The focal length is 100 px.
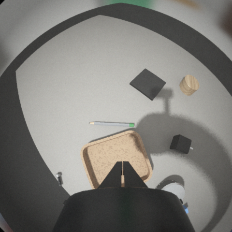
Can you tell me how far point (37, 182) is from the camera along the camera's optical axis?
0.916 metres

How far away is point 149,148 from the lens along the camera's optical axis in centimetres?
24.0

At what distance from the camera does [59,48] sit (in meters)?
0.392

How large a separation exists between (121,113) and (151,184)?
20.7 cm

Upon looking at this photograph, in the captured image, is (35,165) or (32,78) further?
(35,165)

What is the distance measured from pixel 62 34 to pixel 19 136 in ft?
5.322

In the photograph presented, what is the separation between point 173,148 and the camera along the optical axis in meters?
0.211

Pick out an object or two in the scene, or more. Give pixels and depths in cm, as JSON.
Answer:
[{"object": "pencil", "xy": [113, 124], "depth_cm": 25.5}, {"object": "tray", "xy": [113, 152], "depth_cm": 24.0}, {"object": "tile", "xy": [148, 83], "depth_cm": 28.5}, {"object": "plug", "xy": [181, 144], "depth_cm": 20.0}, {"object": "cylinder", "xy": [189, 85], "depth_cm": 24.1}, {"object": "bolt", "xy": [59, 176], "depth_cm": 21.7}]

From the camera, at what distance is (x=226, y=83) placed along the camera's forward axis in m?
1.205

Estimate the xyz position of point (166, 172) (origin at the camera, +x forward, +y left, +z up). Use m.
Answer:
(0.217, -0.131, -0.150)

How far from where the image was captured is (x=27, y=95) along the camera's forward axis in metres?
0.320

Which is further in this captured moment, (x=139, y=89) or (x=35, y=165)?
(x=35, y=165)

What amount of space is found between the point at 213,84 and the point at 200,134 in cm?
26.3

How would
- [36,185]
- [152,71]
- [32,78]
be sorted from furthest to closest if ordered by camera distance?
[36,185], [32,78], [152,71]

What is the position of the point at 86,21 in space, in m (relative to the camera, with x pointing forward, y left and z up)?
(0.489, 0.226, 0.680)

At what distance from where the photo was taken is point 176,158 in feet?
0.741

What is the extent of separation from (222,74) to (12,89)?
486.0 cm

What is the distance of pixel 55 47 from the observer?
40.2 centimetres
